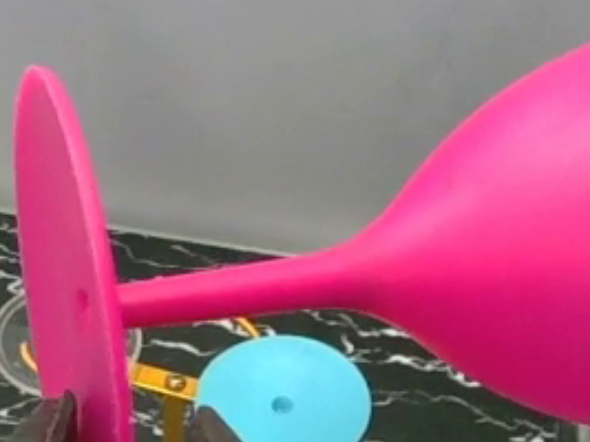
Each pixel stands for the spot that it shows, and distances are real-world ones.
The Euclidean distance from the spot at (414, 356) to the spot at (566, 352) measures 27.7 in.
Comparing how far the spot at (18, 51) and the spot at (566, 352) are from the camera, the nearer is the spot at (566, 352).
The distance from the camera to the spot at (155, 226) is 38.8 in.
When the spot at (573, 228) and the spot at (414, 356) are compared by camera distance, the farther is the spot at (414, 356).
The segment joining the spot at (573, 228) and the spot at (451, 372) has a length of 28.0 in.
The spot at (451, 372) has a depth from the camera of 32.8 in.
